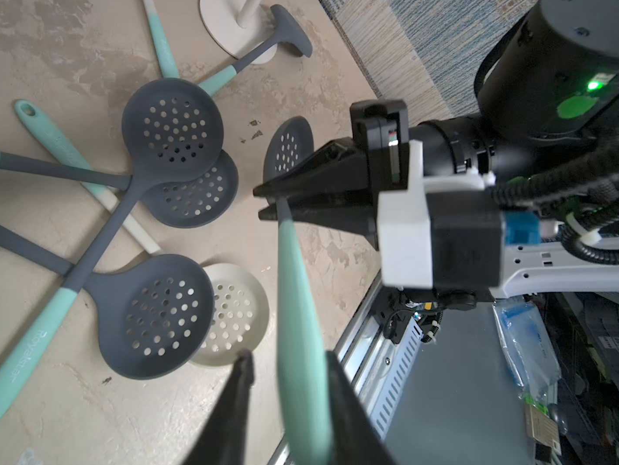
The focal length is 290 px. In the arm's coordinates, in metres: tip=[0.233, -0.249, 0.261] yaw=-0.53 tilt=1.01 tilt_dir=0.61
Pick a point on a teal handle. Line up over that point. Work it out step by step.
Teal handle: at (16, 370)
Where the gripper would land: (289, 363)
Gap right in the image ≈ -0.093 m
Gap up in the image ≈ -0.015 m
Image right, in the arm's axes = (cos(yaw), sin(yaw)) = (cos(-0.53), sin(-0.53)) = (0.863, -0.506)
Image up, in the arm's axes = (-sin(yaw), cos(yaw)) = (0.506, 0.863)
Move = gap right × image right + gap up × image up = -0.093 × (0.863, -0.506) + (-0.015) × (0.506, 0.863) = (-0.088, 0.034) m
New position = tip + move = (0.233, -0.249) + (-0.088, 0.034) = (0.145, -0.215) m
Length of the move = √((-0.088)² + 0.034²) = 0.094 m
Lined up to begin with (within 0.02 m)? 0.094 ≥ 0.02, so no
